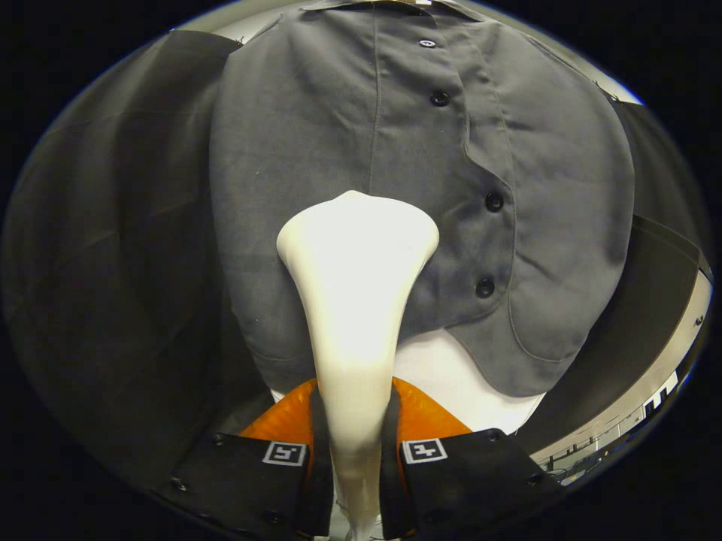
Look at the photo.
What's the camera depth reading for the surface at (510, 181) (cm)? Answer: 16.4 centimeters
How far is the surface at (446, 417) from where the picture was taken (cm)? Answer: 8.8 centimeters
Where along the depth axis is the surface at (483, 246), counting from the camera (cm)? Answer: 18.1 centimeters
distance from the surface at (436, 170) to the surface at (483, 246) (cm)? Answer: 8.0 centimeters
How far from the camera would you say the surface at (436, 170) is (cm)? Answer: 17.3 centimeters
